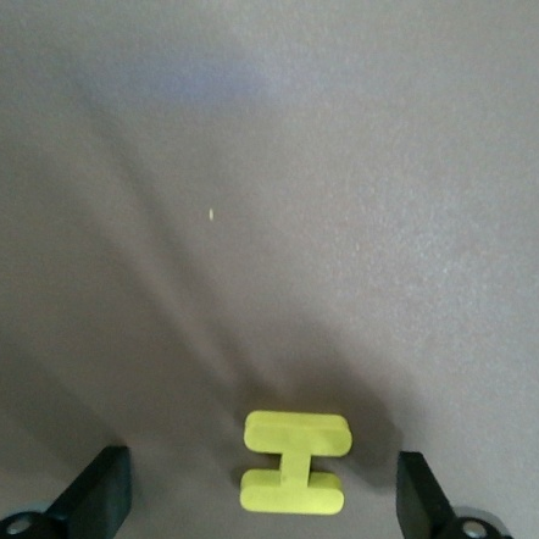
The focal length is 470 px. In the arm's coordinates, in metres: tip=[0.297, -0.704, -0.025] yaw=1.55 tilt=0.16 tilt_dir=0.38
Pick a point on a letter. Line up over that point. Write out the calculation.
Letter: at (294, 461)
Going straight down, the gripper lands at: (265, 476)
Error right in the picture ≈ 0.010 m
Error up in the picture ≈ 0.020 m
Picture right, in the arm's axes = (cos(yaw), sin(yaw)) = (cos(1.55), sin(1.55)) = (0.021, 1.000)
Picture up, in the arm's axes = (-sin(yaw), cos(yaw)) = (-1.000, 0.021)
Move = error right * picture right + error up * picture up = 0.010 * (0.021, 1.000) + 0.020 * (-1.000, 0.021) = (-0.020, 0.010) m
New position = tip + move = (0.297, -0.704) + (-0.020, 0.010) = (0.277, -0.694) m
Distance to move = sqrt((-0.020)^2 + 0.010^2) = 0.022 m
Lined up to begin with (within 0.02 m)? 0.022 >= 0.02, so no
